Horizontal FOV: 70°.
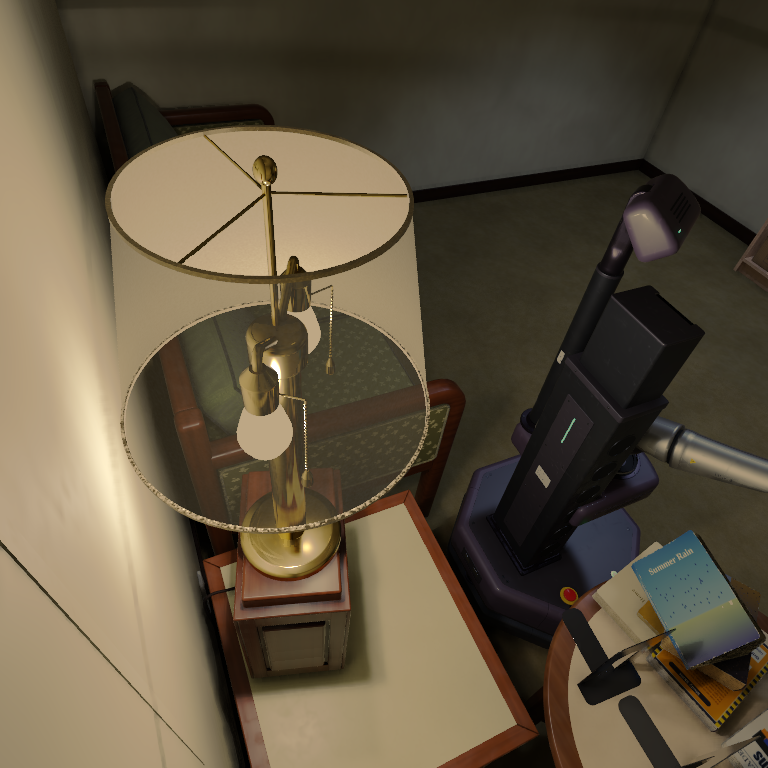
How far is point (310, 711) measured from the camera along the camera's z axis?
40.24 inches

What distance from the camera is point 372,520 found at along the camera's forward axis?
4.261 ft

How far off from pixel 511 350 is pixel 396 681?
65.08 inches

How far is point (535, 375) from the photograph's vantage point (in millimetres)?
2355

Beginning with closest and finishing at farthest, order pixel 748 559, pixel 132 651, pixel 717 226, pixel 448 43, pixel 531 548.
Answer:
pixel 132 651 < pixel 531 548 < pixel 748 559 < pixel 448 43 < pixel 717 226

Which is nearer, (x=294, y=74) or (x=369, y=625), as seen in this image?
(x=369, y=625)

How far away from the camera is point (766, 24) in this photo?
289.7 cm

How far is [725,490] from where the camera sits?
2034 millimetres

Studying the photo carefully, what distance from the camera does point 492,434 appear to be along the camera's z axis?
6.939 ft

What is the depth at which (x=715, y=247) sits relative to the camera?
3.212 meters

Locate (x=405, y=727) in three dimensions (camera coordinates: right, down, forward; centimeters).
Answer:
(4.0, 63.7, 101.8)

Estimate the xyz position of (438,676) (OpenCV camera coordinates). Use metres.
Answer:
(0.107, 0.577, 1.082)

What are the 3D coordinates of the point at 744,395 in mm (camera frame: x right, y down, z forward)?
(1568, 50, 2387)

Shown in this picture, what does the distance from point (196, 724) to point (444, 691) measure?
0.566 metres

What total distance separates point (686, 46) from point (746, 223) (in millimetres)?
1111

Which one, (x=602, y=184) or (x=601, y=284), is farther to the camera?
(x=602, y=184)

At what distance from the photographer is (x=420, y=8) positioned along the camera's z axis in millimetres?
2499

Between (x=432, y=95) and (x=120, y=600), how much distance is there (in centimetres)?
294.7

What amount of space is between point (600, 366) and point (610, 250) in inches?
8.51

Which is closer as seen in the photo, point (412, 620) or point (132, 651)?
point (132, 651)

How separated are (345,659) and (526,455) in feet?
1.989

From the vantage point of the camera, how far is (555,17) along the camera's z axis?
2.795 m

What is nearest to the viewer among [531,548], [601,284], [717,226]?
[601,284]
